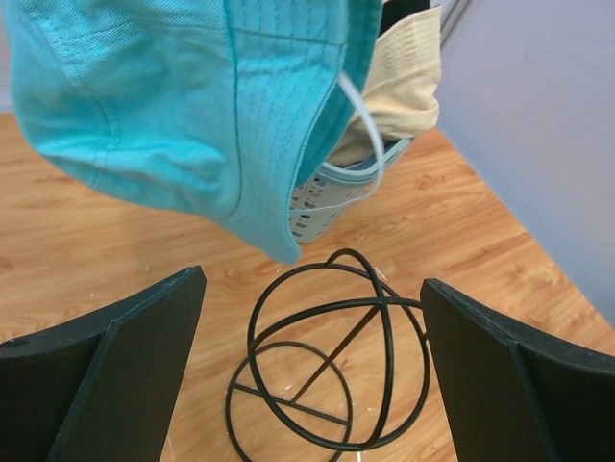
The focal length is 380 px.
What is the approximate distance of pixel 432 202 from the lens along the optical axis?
27.55 inches

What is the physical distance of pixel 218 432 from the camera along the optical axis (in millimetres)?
378

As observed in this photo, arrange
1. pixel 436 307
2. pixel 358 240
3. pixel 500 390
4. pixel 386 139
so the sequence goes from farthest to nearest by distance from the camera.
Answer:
pixel 358 240
pixel 386 139
pixel 436 307
pixel 500 390

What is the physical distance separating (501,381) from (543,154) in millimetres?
794

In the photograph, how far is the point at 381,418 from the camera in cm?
22.8

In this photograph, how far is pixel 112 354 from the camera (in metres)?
0.084

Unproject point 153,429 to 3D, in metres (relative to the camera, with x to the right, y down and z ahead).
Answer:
(-0.046, 0.056, 0.106)

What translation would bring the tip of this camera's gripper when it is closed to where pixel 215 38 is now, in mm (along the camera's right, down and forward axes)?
(-41, -102, 11)

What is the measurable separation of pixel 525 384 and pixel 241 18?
6.28 inches

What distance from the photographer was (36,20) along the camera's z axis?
0.159 m

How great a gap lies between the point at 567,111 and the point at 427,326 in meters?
0.738

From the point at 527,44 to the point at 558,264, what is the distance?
1.434 feet

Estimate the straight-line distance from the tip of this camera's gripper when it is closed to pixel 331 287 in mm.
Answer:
376

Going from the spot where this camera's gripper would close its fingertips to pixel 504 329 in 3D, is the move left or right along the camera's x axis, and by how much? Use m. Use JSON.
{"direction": "right", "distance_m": 0.048}

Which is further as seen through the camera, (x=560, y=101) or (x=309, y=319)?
(x=560, y=101)

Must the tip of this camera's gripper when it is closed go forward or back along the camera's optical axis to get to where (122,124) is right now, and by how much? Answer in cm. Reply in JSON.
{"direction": "forward", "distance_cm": 5.3}

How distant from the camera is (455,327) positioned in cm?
11.3

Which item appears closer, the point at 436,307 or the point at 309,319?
the point at 436,307

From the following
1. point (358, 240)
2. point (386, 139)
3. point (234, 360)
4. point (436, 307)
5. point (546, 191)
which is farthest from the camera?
point (546, 191)

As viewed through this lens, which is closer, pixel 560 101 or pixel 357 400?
pixel 357 400

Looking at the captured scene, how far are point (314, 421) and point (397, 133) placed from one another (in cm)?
35.6

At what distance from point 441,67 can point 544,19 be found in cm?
23.1

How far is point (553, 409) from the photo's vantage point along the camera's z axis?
0.067 metres

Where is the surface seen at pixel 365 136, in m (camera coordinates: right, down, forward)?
(0.069, -0.130, 0.496)

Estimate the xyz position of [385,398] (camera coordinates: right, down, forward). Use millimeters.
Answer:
(43, 98, 222)

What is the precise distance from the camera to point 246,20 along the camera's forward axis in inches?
6.02

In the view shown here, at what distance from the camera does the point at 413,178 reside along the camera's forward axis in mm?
722
